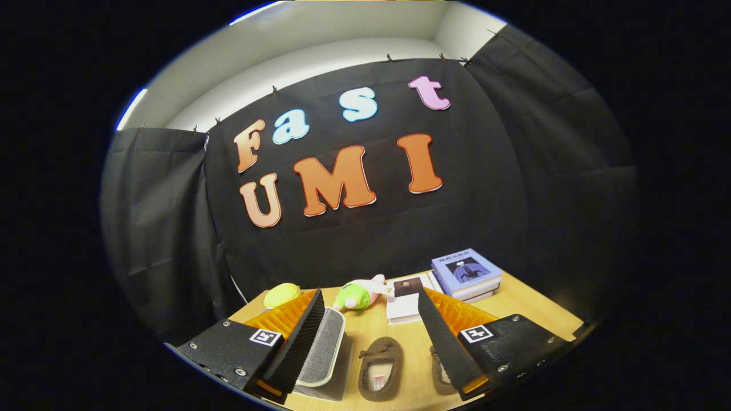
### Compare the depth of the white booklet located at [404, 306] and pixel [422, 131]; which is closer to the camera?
The white booklet located at [404, 306]

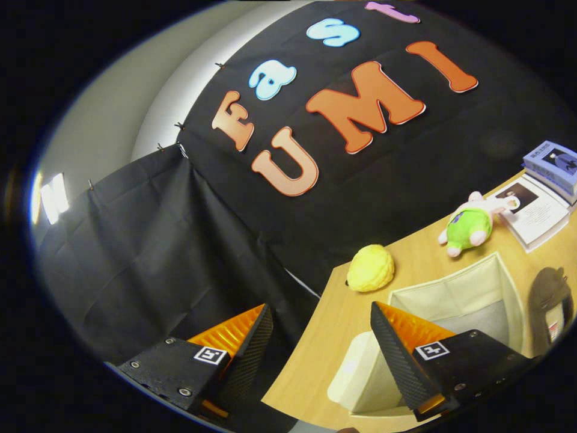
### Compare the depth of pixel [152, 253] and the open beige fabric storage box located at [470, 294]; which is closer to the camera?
The open beige fabric storage box located at [470, 294]

